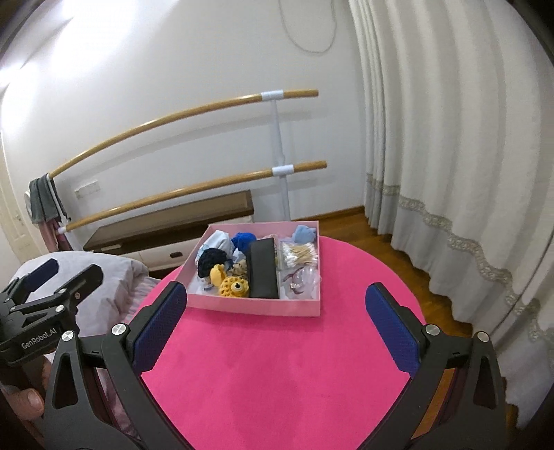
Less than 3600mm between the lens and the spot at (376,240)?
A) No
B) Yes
B
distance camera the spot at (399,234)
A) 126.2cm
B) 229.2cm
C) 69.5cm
A
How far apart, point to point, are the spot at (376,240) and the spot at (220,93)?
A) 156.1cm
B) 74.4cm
A
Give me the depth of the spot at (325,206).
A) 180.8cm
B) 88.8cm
A
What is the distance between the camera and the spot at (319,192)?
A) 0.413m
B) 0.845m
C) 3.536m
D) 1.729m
D
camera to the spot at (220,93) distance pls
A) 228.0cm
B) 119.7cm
B
